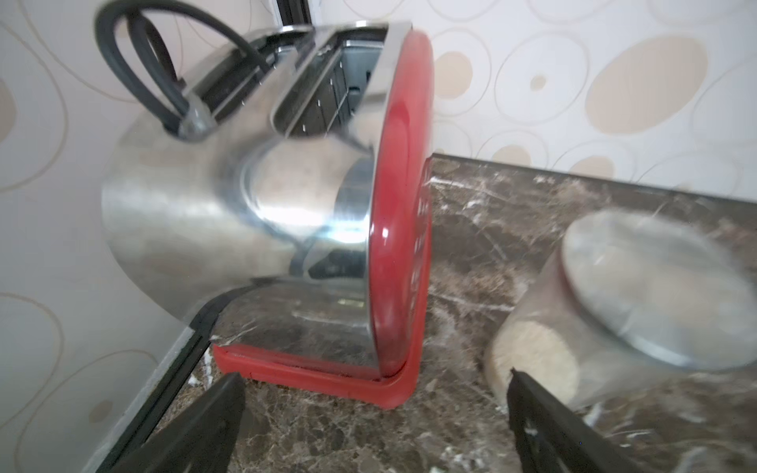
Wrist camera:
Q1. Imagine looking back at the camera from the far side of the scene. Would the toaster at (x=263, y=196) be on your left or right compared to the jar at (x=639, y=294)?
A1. right

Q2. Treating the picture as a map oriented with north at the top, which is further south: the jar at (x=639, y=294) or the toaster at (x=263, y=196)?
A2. the jar

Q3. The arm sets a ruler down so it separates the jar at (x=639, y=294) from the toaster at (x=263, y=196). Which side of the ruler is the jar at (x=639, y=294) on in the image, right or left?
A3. right

